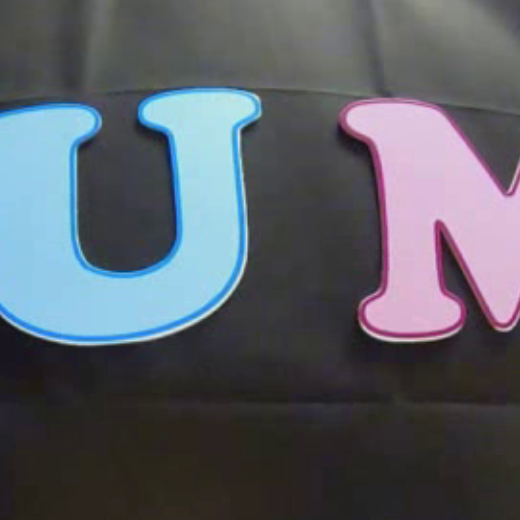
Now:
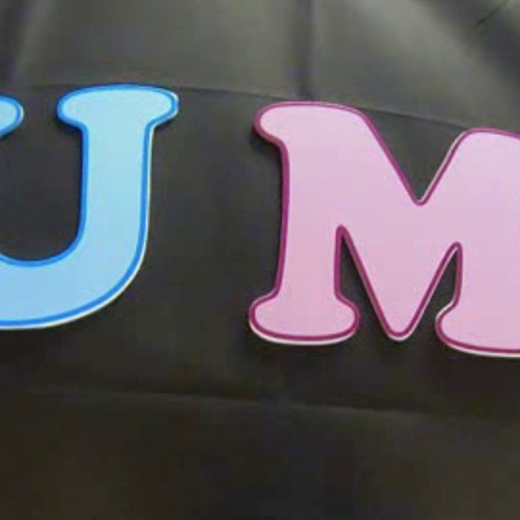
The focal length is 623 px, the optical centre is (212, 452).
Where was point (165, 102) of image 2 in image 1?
[248, 104]
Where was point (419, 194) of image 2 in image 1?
[506, 186]
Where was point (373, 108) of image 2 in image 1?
[448, 103]
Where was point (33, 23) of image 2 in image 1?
[95, 31]
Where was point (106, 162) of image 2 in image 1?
[196, 166]
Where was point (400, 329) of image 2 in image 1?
[504, 320]
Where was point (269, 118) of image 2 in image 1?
[354, 116]
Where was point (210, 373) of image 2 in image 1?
[321, 377]
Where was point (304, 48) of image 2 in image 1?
[372, 47]
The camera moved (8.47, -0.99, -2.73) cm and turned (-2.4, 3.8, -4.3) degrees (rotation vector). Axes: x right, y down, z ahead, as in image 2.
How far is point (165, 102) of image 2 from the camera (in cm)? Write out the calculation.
Same point in image 1: (248, 104)
Lens distortion: too large to triangulate
Depth by eye: about 59.9 cm
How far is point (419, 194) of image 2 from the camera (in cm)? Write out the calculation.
Same point in image 1: (506, 186)
Lens distortion: too large to triangulate
Depth by eye: about 64.0 cm
